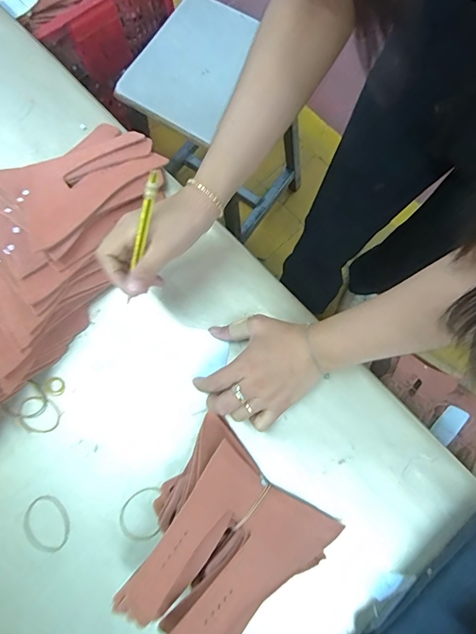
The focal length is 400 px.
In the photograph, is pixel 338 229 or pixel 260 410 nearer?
pixel 260 410

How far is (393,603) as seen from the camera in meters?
0.38

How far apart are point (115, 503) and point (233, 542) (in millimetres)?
133

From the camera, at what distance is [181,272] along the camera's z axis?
0.47m

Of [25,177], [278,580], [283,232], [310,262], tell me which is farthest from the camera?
[283,232]

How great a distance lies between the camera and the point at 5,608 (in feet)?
1.31

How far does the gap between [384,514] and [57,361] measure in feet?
1.25

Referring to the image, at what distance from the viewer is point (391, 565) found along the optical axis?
0.40 meters

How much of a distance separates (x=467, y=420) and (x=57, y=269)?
93.4cm

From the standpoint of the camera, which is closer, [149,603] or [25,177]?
[149,603]

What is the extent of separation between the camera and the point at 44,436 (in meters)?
0.43

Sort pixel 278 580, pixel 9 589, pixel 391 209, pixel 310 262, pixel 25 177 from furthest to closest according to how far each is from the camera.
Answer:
1. pixel 310 262
2. pixel 391 209
3. pixel 25 177
4. pixel 9 589
5. pixel 278 580

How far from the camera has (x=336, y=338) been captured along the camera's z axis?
36.8 cm

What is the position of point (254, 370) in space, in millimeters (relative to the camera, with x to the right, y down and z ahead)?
(16, 52, 394)

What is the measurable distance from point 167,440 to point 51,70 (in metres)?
0.50

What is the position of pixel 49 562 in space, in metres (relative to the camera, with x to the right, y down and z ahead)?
(-0.191, 0.249, 0.408)

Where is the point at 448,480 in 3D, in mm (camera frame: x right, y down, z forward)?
(214, 166, 411)

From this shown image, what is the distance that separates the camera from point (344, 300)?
1.17 meters

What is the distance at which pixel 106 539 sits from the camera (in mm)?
408

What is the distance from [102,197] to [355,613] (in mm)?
504

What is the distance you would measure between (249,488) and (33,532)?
9.05 inches

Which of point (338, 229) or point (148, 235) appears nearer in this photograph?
point (148, 235)

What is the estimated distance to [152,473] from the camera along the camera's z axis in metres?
0.42
